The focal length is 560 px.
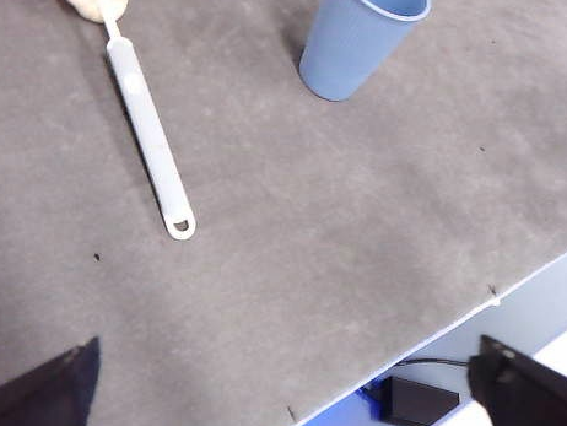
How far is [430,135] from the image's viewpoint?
1.795 feet

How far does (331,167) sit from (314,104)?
0.225ft

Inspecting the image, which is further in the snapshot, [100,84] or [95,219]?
[100,84]

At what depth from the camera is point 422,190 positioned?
1.652 ft

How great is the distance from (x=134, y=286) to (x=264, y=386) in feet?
0.344

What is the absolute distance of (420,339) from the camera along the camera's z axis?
41.8 centimetres

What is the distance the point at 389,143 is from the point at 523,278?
0.559 feet

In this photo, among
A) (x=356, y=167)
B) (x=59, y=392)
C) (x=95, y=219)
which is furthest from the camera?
(x=356, y=167)

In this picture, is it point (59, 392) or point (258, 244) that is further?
point (258, 244)

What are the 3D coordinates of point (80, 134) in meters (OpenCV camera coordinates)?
(-0.143, -0.055, 0.400)

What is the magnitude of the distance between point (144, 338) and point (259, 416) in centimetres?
8.7

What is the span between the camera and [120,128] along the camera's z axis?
0.416 metres

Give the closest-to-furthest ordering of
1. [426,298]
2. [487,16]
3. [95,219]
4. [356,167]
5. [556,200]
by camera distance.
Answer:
[95,219] < [426,298] < [356,167] < [556,200] < [487,16]

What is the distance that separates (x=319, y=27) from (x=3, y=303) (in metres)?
0.318

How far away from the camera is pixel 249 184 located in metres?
0.433

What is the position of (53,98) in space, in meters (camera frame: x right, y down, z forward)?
(-0.165, -0.081, 0.408)

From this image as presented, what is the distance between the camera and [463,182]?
53.1 centimetres

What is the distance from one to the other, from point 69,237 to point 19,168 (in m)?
0.059

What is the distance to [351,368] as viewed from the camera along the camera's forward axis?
0.383 m

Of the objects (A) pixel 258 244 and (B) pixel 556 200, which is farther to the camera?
(B) pixel 556 200

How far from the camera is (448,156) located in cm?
54.2

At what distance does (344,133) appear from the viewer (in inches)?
19.80

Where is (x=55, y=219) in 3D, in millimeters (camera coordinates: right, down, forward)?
(-146, 4, 360)
